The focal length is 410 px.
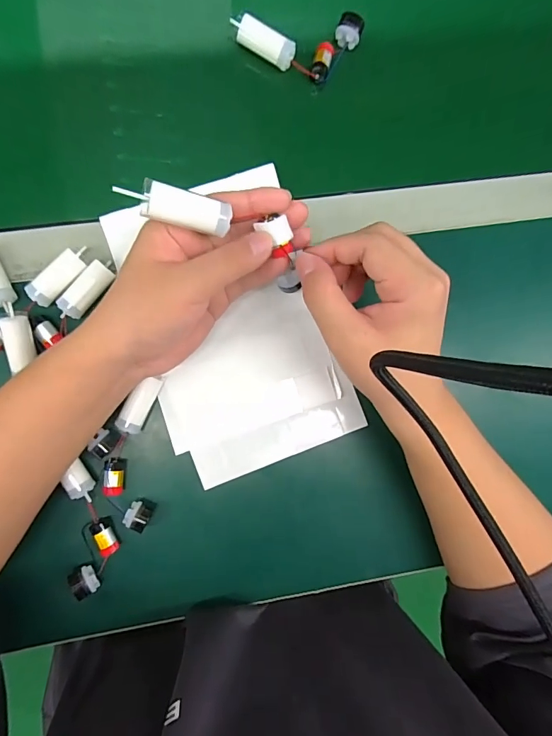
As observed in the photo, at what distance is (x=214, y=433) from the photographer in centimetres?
34.7

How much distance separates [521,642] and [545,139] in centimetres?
47.4

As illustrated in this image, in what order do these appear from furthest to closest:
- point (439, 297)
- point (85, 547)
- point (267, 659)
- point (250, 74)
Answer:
point (250, 74), point (85, 547), point (267, 659), point (439, 297)

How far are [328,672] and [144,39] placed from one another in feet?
1.725

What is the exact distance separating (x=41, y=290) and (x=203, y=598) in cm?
28.3

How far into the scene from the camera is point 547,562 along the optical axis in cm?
29.3

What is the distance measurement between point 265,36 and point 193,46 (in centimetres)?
6.5

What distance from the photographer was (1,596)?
0.295 m

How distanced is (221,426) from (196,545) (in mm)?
105

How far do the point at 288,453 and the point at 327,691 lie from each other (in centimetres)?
16.5

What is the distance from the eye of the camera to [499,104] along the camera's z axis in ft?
1.590

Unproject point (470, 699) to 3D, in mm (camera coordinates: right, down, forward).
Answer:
(127, 217, 270)

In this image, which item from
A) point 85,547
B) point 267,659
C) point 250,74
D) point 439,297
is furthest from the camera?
point 250,74

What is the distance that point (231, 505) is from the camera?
36.1 centimetres

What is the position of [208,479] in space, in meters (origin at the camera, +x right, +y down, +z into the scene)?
(-0.058, 0.094, 0.340)

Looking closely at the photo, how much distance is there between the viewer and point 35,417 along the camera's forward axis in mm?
232

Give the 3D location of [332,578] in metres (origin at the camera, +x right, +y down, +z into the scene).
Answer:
(0.048, 0.184, 0.356)

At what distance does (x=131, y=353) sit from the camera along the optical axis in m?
0.252

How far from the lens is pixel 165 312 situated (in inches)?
9.42

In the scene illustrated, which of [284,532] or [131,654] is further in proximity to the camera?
[284,532]

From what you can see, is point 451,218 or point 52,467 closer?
point 52,467

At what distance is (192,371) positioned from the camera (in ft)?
1.134

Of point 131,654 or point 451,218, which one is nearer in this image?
point 131,654
